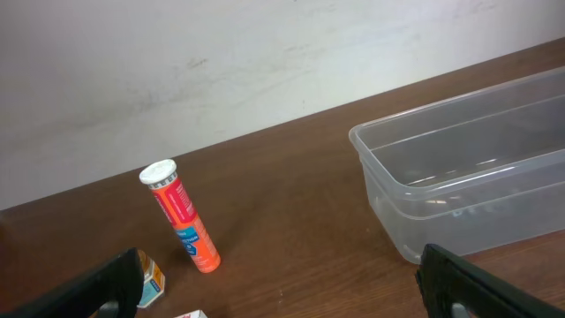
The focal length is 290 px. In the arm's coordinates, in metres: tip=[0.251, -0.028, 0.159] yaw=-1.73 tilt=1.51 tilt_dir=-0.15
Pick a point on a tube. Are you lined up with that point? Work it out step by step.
Tube: at (181, 216)
Spot straight below the gripper: below the picture
Gap right in the picture ~ -0.122 m
Gap up in the picture ~ 0.150 m
Picture right, in the arm's axes = (cos(yaw), sin(yaw)) = (cos(-1.73), sin(-1.73)) = (-0.159, -0.987)
Picture up, in the arm's axes = (-sin(yaw), cos(yaw)) = (0.987, -0.159)
Move = gap right * picture right + gap up * picture up = -0.122 * (-0.159, -0.987) + 0.150 * (0.987, -0.159) = (0.167, 0.097) m
Target = tip + move = (0.251, -0.028) + (0.167, 0.097) = (0.418, 0.069) m
Length of the move = sqrt(0.167**2 + 0.097**2) = 0.193 m
Lined up (within 0.02 m)? 0.193 >= 0.02, so no
